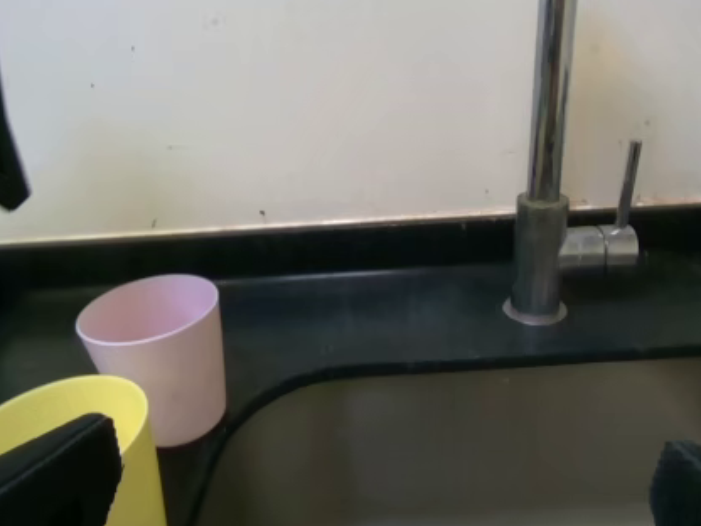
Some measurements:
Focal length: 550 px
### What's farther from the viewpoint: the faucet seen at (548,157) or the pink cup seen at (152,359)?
The faucet is further.

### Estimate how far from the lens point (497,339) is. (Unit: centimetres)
It's roughly 39.2 centimetres from the lens.

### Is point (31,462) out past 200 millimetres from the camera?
nope

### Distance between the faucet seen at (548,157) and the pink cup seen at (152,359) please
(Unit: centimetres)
The distance is about 27.9 centimetres.

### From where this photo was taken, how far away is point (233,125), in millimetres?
478 millimetres, roughly.

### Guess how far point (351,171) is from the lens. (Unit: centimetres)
I'd say 49.1 centimetres.

